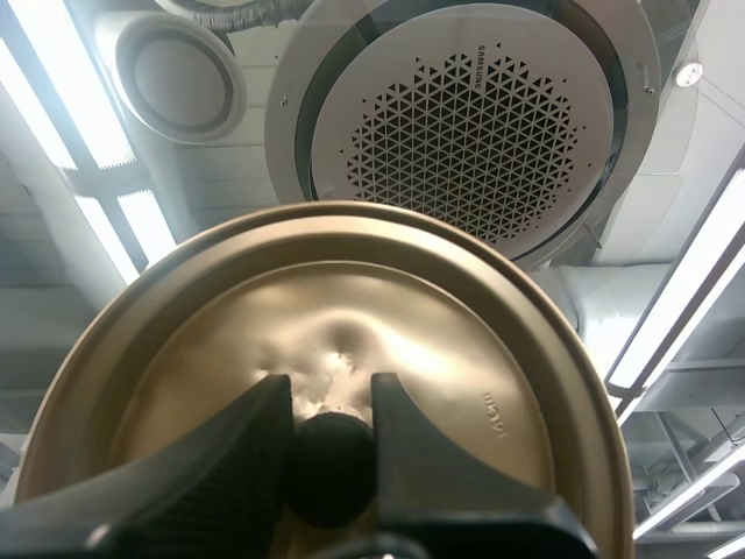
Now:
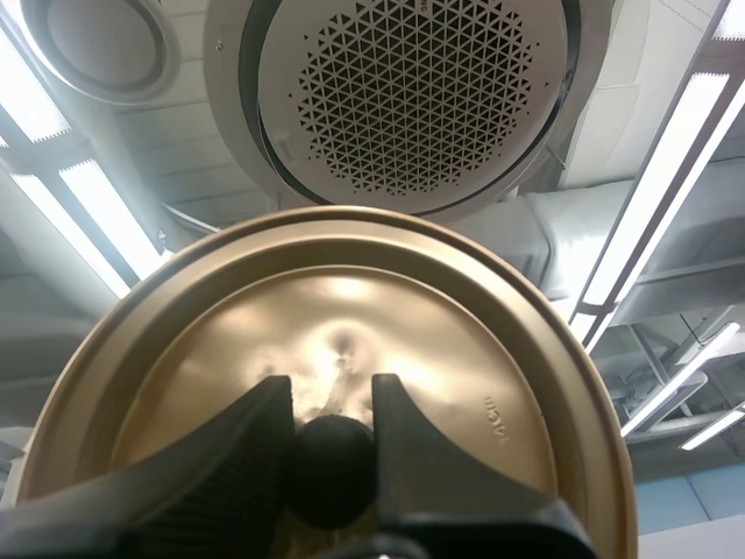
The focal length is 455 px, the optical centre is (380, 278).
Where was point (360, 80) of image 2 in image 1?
[409, 144]
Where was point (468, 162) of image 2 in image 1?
[505, 230]
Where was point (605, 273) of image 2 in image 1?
[635, 355]
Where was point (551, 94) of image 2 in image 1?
[593, 175]
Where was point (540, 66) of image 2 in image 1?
[584, 148]
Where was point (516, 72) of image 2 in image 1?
[560, 151]
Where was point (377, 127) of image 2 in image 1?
[420, 188]
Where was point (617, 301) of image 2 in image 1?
[645, 385]
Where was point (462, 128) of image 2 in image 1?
[503, 198]
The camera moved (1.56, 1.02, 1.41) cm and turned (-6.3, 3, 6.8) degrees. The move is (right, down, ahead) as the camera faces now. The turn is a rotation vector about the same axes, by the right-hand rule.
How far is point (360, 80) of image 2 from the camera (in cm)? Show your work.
Same point in image 1: (409, 144)
Lens distortion: small
Without the rotation = (409, 144) rotated by (6.3, -3, -6.8) degrees = (366, 87)
Shift in y = 87 - 80 = 7 px, too small to triangulate
Depth ≈ 100.8 cm
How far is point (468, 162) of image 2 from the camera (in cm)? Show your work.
Same point in image 1: (505, 230)
Lens distortion: small
Without the rotation = (505, 230) rotated by (6.3, -3, -6.8) degrees = (472, 166)
Shift in x = 472 - 468 = 4 px, too small to triangulate
Depth ≈ 120.6 cm
